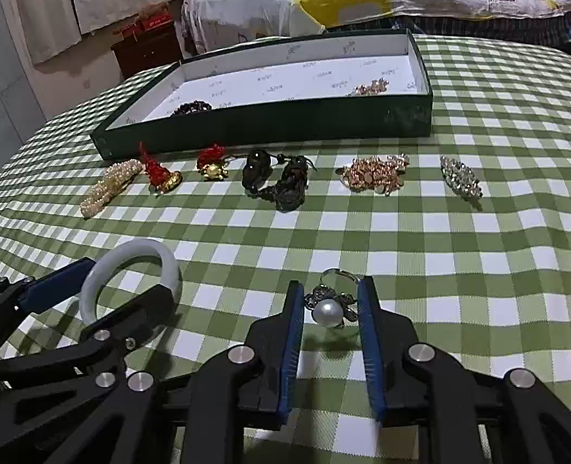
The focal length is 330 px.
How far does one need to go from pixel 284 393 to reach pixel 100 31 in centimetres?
275.2

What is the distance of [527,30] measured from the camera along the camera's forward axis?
0.716 metres

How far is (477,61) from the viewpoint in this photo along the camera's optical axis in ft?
1.039

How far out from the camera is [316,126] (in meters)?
0.239

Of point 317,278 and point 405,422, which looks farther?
point 317,278

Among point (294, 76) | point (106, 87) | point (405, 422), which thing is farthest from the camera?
point (106, 87)

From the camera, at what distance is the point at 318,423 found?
0.107m

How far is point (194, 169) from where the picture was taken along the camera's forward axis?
0.858 ft

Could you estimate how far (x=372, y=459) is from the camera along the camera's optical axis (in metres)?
0.093

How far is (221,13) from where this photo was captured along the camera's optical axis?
104.4cm

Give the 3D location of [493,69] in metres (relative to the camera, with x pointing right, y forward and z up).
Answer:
(0.236, 0.296, 0.187)

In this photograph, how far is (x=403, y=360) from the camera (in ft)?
0.248

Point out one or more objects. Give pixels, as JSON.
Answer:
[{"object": "pearl ring", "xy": [331, 310]}]

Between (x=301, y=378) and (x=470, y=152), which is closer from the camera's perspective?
(x=301, y=378)

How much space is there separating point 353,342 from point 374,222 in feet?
0.238

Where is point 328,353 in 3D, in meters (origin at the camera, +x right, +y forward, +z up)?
(0.017, 0.131, -0.050)

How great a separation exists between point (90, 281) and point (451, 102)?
0.315 meters
